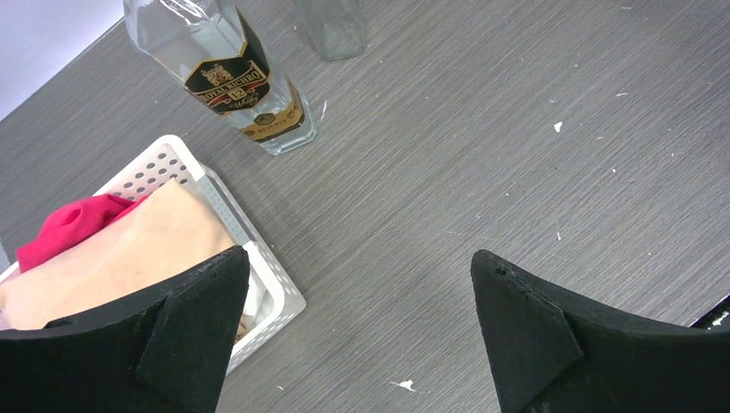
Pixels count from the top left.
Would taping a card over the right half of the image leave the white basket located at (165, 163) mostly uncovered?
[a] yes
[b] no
a
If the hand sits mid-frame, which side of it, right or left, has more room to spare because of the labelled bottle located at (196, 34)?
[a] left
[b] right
b
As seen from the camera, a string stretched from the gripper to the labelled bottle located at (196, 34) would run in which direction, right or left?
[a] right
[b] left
b
